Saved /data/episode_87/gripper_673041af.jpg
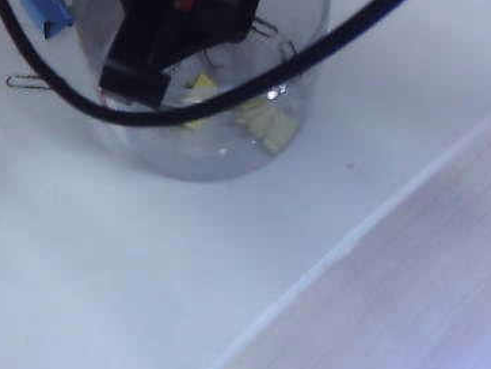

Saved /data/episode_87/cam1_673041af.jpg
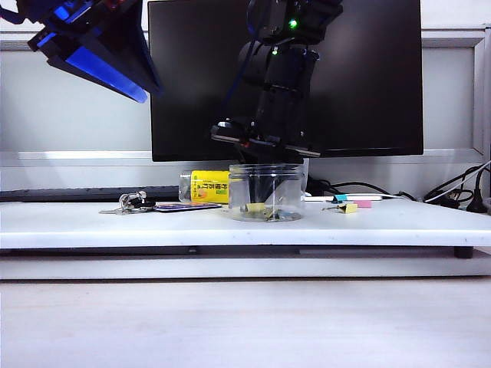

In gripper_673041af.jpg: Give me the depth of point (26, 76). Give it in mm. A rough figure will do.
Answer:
About 291 mm
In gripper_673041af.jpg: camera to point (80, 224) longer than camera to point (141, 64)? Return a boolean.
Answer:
True
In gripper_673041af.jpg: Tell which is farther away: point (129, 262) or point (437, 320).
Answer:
Point (437, 320)
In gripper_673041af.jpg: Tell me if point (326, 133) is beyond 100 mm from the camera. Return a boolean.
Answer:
True
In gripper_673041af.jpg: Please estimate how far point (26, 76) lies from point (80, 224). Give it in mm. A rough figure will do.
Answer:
About 82 mm
